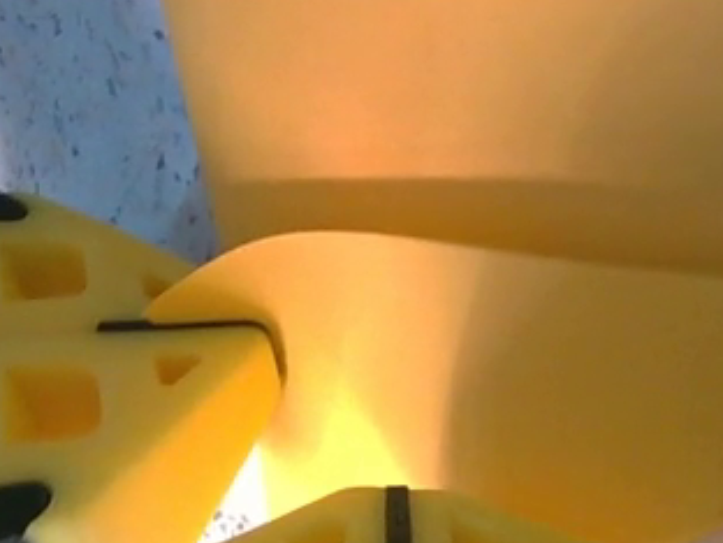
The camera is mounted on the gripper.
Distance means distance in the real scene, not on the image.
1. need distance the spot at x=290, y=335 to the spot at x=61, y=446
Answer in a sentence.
The Euclidean distance from the spot at x=290, y=335 to the spot at x=61, y=446 measures 3.3 centimetres.
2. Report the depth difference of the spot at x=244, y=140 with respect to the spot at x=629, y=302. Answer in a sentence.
From the viewpoint, the spot at x=244, y=140 is farther than the spot at x=629, y=302 by approximately 3.5 centimetres.
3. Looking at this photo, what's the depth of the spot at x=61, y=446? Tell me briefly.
The spot at x=61, y=446 sits 9.8 centimetres from the camera.
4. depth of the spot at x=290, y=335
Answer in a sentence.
The spot at x=290, y=335 has a depth from the camera of 12.1 centimetres.
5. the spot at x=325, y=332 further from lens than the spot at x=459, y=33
yes
